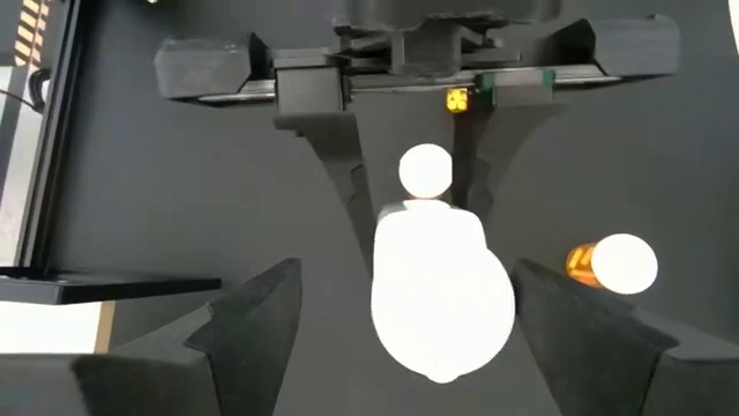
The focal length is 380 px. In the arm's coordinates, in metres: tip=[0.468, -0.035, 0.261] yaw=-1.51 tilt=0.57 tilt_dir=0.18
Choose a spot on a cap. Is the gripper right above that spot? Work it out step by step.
Cap: at (442, 294)
Spot straight below the gripper: (406, 276)
Gap right in the picture ≈ 0.009 m
Gap up in the picture ≈ -0.005 m
Picture right, in the arm's axes = (cos(yaw), sin(yaw)) = (cos(-1.51), sin(-1.51)) = (0.061, -0.998)
Picture up, in the arm's axes = (-sin(yaw), cos(yaw)) = (0.998, 0.061)
Move = gap right × picture right + gap up × picture up = 0.009 × (0.061, -0.998) + (-0.005) × (0.998, 0.061) = (-0.004, -0.009) m
Target = tip + move = (0.468, -0.035) + (-0.004, -0.009) = (0.464, -0.044) m
Length of the move = √((-0.004)² + (-0.009)²) = 0.010 m
Lined up (within 0.02 m)? 0.010 < 0.02, so yes
